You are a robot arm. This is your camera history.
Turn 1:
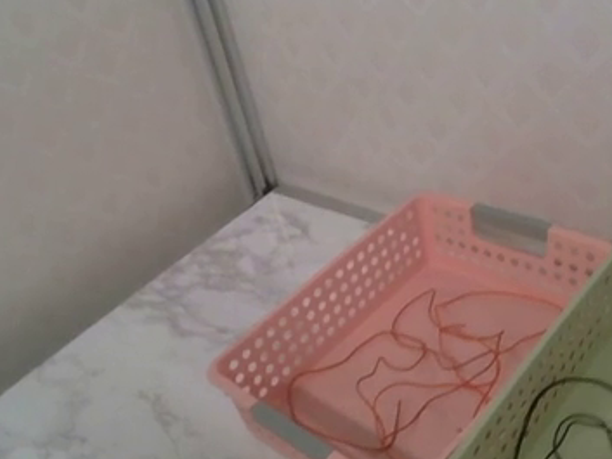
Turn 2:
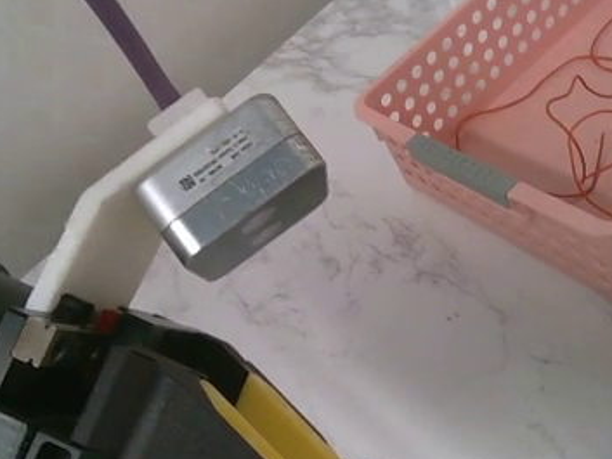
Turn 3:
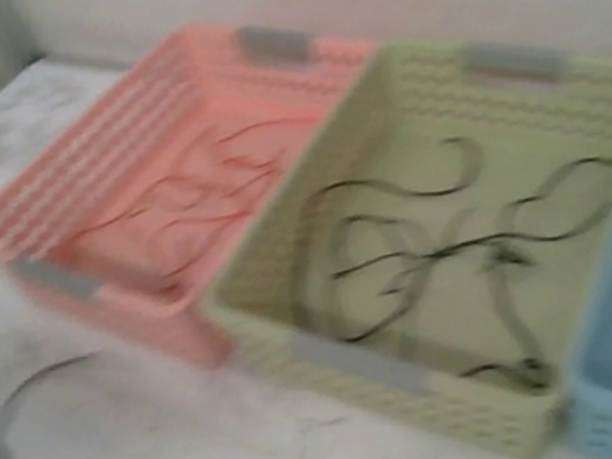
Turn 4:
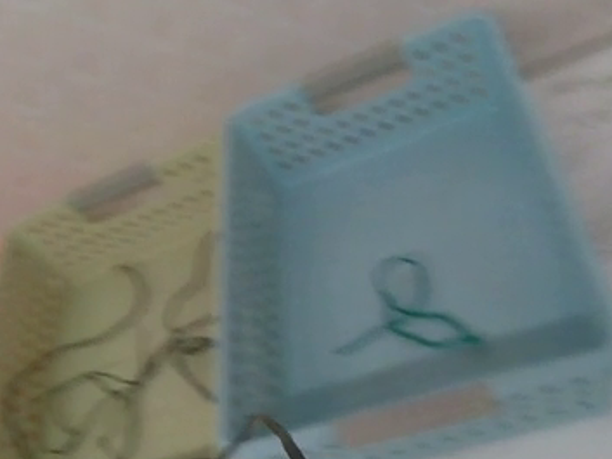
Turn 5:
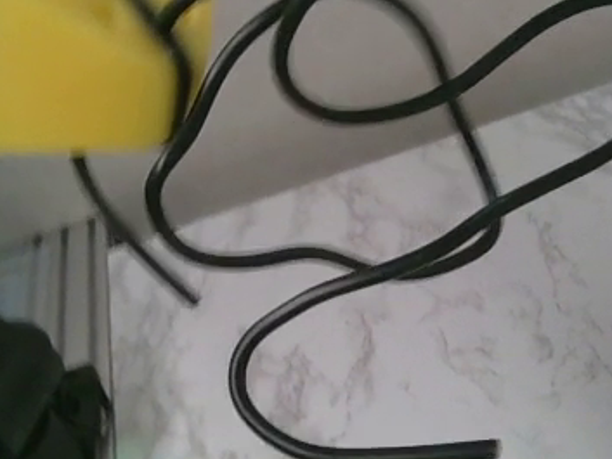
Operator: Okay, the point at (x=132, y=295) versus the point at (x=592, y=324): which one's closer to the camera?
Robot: point at (x=592, y=324)
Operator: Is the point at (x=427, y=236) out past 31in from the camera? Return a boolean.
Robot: false
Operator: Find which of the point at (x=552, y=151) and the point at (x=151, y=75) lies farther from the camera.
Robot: point at (x=552, y=151)
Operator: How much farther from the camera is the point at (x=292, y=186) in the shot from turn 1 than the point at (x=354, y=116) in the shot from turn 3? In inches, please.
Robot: 16.6
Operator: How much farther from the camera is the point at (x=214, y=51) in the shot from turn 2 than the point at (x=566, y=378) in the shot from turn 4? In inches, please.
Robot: 17.8
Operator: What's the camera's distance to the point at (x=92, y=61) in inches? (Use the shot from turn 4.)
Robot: 21.3
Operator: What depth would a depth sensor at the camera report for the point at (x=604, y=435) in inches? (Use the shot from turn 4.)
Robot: 13.9
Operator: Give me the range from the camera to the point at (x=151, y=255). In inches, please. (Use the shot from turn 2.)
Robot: 7.5
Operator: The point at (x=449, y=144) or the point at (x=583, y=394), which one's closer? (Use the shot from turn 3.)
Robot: point at (x=583, y=394)
